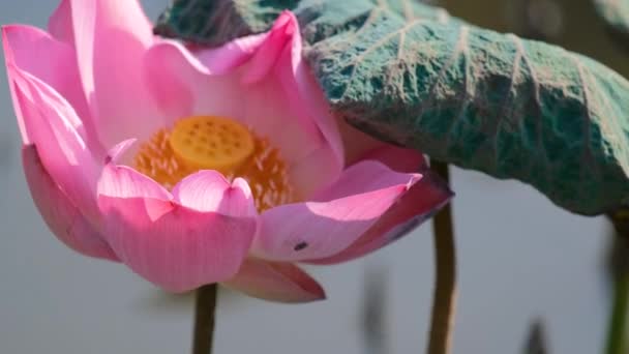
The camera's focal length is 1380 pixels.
(1) From the yellow seed pod at pixel (211,143), how far is the pink petal at pixel (253,95)? Tell me briefly.
Solution: Looks like 28mm.
(2) depth from camera for the pink petal at pixel (253,95)
Tell me briefly.
Solution: Looks like 509mm.
(3) Is the yellow seed pod out past 700mm from the camera? (Y/N)
Solution: N
(4) The spot at (77,64) or the spot at (195,222), farther from camera? Tell me briefly.
Solution: That's the spot at (77,64).
